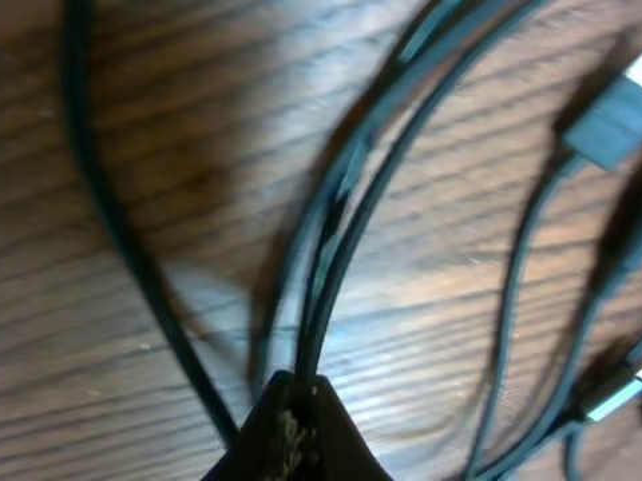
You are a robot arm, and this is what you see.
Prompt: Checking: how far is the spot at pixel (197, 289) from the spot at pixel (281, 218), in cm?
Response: 2.7 cm

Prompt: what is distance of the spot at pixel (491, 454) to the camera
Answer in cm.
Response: 16.2 cm

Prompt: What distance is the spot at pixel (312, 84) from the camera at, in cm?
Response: 9.2 cm

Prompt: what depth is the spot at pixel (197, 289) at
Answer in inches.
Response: 4.2 in

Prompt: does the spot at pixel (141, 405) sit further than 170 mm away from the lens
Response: no

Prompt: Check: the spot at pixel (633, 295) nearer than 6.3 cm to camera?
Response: no

